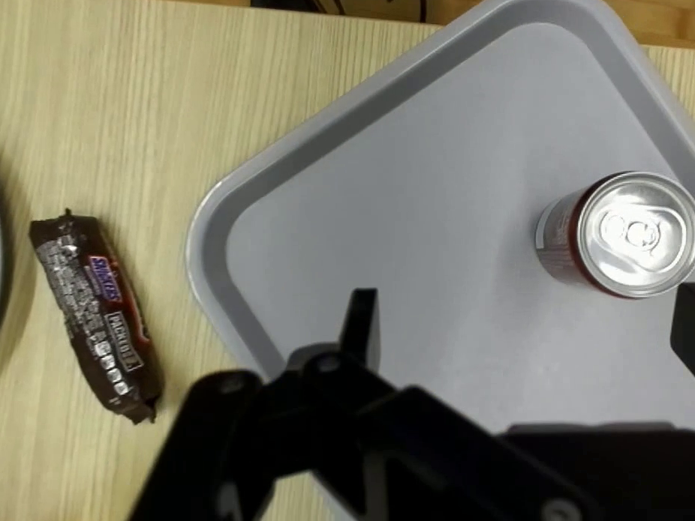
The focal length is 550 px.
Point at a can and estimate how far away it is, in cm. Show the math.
Location: (620, 233)
Endpoints: (605, 290), (637, 172)
Apparent span = √((637 − 605)² + (290 − 172)²) = 122 px
Real span ≈ 5.4 cm
Distance = focal length × real span ÷ apparent span = 550 × 5.4 ÷ 122 = 24.3 cm
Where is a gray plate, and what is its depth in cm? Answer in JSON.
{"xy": [390, 201], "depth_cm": 34.7}
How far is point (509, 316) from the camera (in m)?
0.344
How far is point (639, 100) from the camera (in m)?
0.336
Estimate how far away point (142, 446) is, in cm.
34.1
